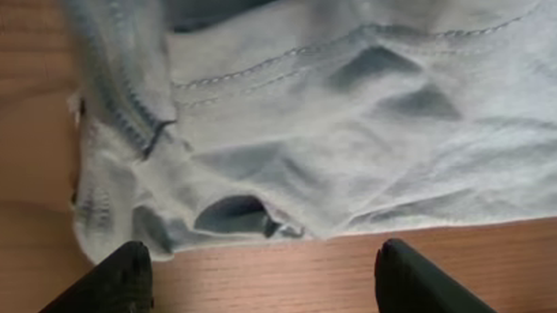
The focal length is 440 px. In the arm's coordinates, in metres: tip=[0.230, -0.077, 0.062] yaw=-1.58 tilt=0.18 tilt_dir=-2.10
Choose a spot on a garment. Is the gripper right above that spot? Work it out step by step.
Garment: at (387, 36)
Going straight down, the gripper lands at: (232, 103)
Error right in the picture: about 0.053 m
Error up in the picture: about 0.022 m
Picture right, in the arm's axes = (cos(yaw), sin(yaw)) = (cos(-1.58), sin(-1.58)) = (-0.009, -1.000)
Picture up, in the arm's axes = (-sin(yaw), cos(yaw)) = (1.000, -0.009)
Move = error right * picture right + error up * picture up = 0.053 * (-0.009, -1.000) + 0.022 * (1.000, -0.009) = (0.022, -0.053) m
New position = tip + move = (0.230, -0.077) + (0.022, -0.053) = (0.252, -0.130) m
Length of the move = sqrt(0.022^2 + (-0.053)^2) = 0.057 m
Lined up (within 0.02 m)? 0.057 >= 0.02, so no
